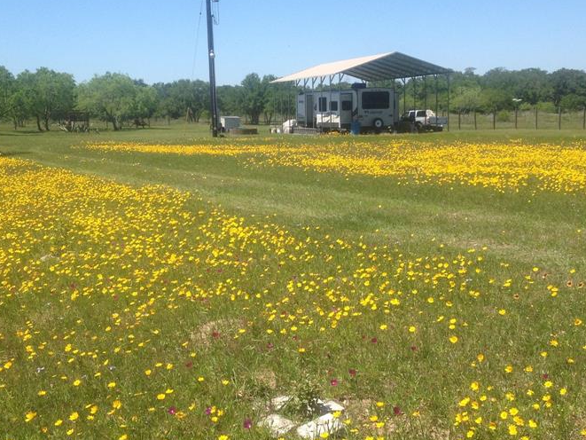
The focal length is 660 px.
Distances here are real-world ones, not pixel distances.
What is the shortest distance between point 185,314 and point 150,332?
0.55m

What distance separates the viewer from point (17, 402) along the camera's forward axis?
529 centimetres

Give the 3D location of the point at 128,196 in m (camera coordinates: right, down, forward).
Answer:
(-4.12, -0.58, 16.48)

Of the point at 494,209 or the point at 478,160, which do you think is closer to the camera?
the point at 494,209

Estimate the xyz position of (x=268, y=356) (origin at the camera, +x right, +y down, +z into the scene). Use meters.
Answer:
(-0.22, 1.22, 5.86)

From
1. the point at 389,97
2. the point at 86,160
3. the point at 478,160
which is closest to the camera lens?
the point at 478,160

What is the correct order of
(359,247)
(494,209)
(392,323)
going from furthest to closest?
(494,209)
(359,247)
(392,323)

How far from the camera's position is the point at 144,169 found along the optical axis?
2321 cm

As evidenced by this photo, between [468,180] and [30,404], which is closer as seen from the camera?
[30,404]

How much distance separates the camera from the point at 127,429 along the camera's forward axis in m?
4.62

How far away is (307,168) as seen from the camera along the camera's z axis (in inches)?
851

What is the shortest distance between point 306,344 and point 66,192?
13.5m

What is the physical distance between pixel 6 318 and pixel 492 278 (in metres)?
5.72

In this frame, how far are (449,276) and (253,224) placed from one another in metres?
4.90

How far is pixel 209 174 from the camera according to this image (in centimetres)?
2144

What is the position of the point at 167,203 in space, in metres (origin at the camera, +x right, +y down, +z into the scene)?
(-2.83, -0.37, 14.88)

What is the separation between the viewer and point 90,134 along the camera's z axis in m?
66.2

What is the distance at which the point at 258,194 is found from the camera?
16219mm

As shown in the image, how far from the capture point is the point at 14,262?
33.6ft

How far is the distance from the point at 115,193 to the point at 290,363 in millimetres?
12507

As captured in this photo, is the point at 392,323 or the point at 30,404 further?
the point at 392,323

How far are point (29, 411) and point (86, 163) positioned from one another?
2369 cm

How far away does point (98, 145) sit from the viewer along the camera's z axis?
3995cm
